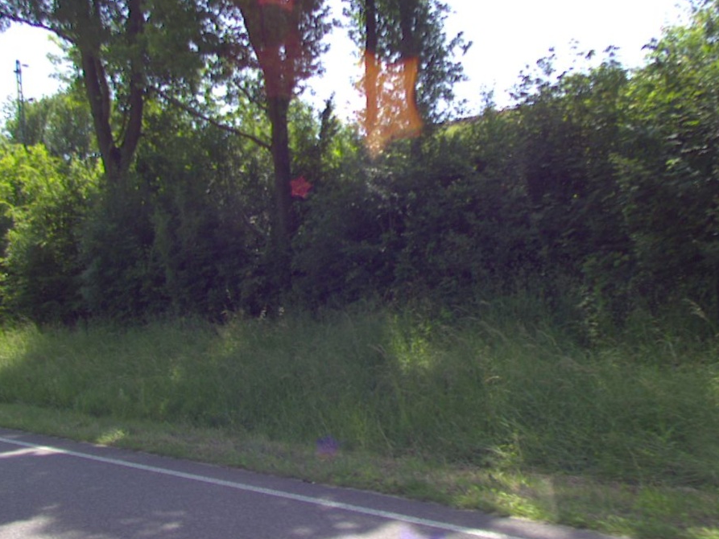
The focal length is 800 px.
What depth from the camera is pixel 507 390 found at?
9045 mm

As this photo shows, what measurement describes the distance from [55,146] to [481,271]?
6333 centimetres

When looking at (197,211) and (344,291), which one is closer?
(344,291)

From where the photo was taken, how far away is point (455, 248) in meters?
14.8

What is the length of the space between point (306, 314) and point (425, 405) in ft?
14.5

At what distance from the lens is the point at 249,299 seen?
18.5 metres

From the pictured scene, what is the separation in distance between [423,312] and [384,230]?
287cm

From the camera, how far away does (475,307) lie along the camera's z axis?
45.0 feet

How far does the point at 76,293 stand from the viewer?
2331cm

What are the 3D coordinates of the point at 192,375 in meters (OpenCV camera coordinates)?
(-3.04, 1.86, 14.30)

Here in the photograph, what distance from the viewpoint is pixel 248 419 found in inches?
441

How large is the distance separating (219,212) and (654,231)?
36.2 ft

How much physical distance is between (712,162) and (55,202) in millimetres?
19110

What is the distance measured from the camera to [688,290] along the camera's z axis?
1191cm

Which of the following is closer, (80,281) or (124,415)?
(124,415)

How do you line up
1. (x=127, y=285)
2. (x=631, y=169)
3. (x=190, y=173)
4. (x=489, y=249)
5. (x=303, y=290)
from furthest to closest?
1. (x=190, y=173)
2. (x=127, y=285)
3. (x=303, y=290)
4. (x=489, y=249)
5. (x=631, y=169)

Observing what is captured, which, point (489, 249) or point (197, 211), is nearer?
point (489, 249)

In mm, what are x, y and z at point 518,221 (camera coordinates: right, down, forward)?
(2744, -795, 14280)

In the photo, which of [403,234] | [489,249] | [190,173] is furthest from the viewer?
[190,173]

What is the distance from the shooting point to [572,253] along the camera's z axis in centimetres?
1328

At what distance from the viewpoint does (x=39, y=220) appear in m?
24.0

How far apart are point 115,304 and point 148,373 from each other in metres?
8.12

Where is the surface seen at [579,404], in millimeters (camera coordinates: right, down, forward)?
(2483, 1499, 9280)
